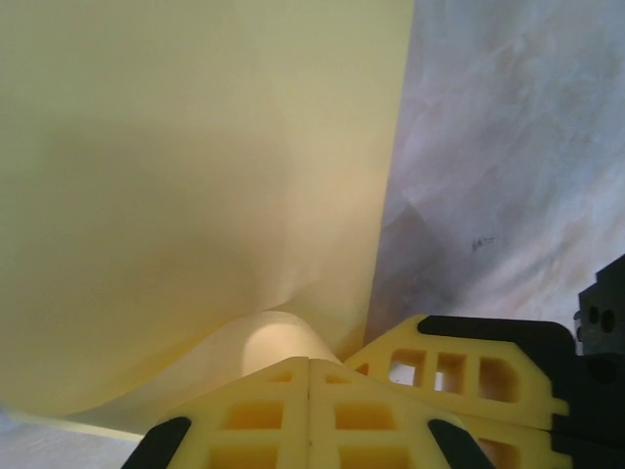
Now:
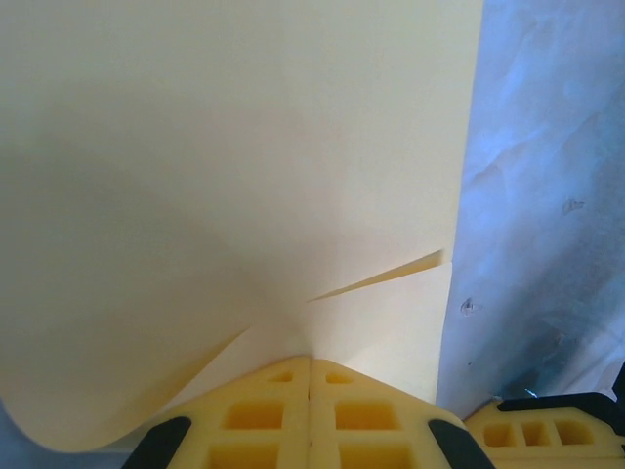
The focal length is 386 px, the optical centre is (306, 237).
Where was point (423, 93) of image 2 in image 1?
[330, 172]
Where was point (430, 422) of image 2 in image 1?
on the gripper
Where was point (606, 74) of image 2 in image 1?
[498, 136]
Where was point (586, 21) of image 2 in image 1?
[472, 100]
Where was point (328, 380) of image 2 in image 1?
on the gripper
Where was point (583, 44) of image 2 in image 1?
[472, 117]
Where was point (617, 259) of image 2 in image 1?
[533, 279]
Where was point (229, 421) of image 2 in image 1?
on the gripper
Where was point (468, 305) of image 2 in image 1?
hidden
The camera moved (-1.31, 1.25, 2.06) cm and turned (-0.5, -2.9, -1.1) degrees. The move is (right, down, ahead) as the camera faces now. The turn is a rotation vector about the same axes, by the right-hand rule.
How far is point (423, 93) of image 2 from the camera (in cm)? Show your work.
Same point in image 1: (330, 172)
Lens distortion: small
Without the rotation = (330, 172) rotated by (0.5, 2.9, 1.1) degrees = (351, 169)
Parallax in y = 169 - 93 = 76 px
Pixels from centre = 169 - 237 = -68 px
Depth = (focal length * move down - pixels from centre * move ahead) / parallax = (386 * 1.25 - (-68) * 2.06) / 76 = (482.5 - (-140.08)) / 76 = 622.58 / 76 = 8.2 cm
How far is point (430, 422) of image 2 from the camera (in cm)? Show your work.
Same point in image 1: it moves with the camera, so can't triangulate
Estimated depth: about 6.3 cm
